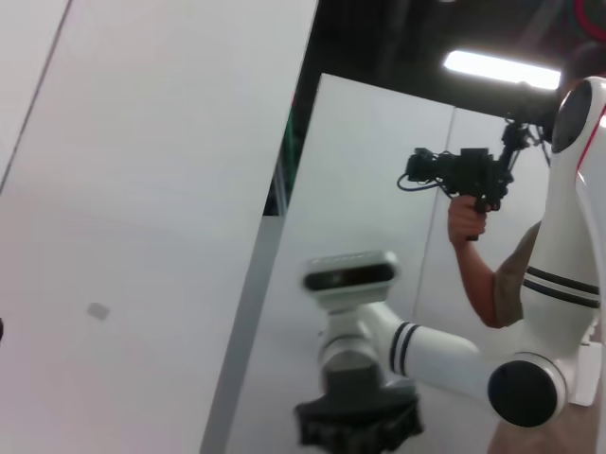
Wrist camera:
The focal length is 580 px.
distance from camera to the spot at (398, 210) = 151.7 centimeters
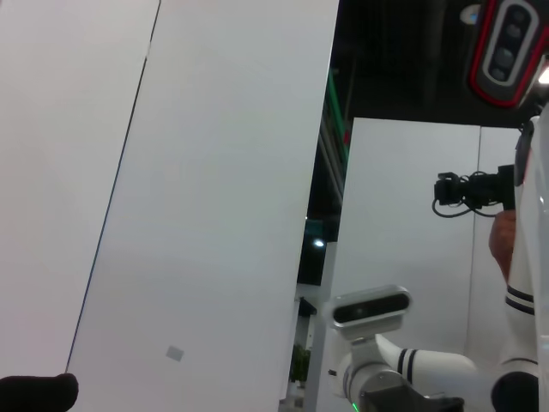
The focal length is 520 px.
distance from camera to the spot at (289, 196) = 100.1 centimeters
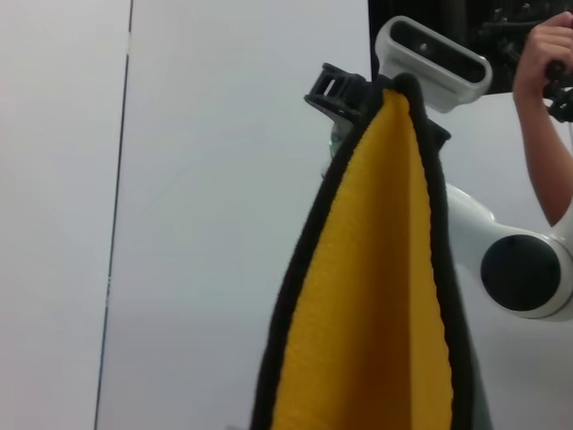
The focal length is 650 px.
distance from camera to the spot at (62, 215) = 81.3 centimeters
